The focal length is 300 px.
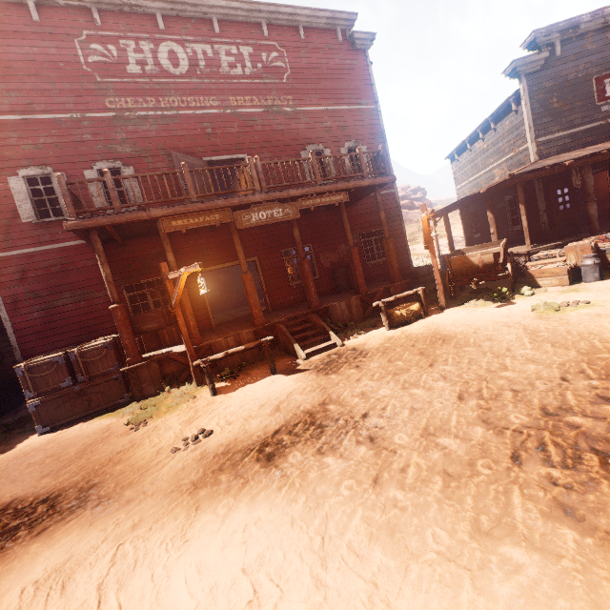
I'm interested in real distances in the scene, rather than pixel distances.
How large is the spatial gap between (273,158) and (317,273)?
16.7 feet

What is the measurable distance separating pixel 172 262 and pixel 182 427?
4.77m

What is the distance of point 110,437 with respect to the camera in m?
6.31

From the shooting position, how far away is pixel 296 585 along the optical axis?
2361 millimetres

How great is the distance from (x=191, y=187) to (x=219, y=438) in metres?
6.68

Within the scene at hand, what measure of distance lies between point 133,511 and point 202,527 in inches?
46.5

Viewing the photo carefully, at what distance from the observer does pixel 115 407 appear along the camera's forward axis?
26.9 feet

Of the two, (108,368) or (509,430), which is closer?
(509,430)

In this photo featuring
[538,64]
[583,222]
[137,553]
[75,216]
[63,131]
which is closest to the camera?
[137,553]

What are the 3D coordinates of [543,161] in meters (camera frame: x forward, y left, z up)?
(11.73, -9.19, 5.52)

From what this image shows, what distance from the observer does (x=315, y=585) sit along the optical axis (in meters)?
2.33

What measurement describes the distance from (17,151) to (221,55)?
7844 millimetres

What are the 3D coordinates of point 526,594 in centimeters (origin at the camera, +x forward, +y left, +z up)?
(196, -142, -186)

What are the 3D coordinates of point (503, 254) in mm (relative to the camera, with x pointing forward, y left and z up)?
(9492, -6185, 1557)

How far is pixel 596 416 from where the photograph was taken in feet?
11.1

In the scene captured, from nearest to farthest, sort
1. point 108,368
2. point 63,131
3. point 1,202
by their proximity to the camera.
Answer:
point 108,368, point 1,202, point 63,131

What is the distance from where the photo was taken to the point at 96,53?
33.5 feet

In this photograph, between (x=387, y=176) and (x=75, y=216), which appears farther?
(x=387, y=176)

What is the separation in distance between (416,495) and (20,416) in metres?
12.6

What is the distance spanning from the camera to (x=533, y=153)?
1241 centimetres

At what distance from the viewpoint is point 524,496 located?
2635mm

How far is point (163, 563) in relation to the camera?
2.84 meters

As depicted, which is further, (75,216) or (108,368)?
(108,368)
